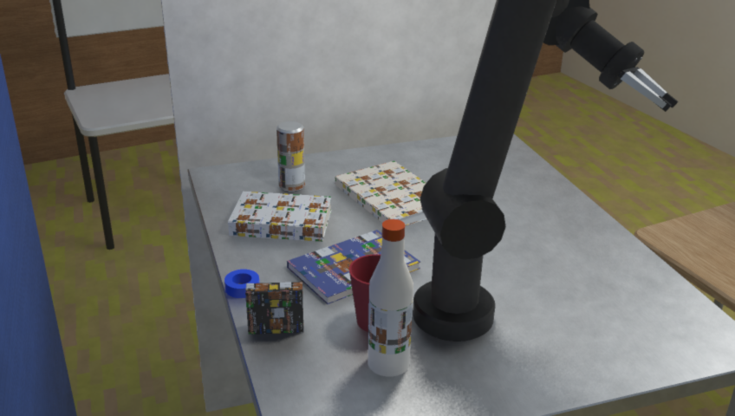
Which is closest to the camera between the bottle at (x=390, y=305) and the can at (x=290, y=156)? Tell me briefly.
the bottle
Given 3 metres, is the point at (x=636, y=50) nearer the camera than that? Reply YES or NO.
YES
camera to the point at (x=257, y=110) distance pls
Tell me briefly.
Close to 1.78 metres.
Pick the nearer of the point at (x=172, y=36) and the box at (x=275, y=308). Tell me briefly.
Looks like the box at (x=275, y=308).
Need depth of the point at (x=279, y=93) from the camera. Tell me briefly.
Approximately 1.78 metres.
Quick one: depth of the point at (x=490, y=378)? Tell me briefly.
Depth: 1.14 metres.
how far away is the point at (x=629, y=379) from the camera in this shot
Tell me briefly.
Close to 1.15 metres.
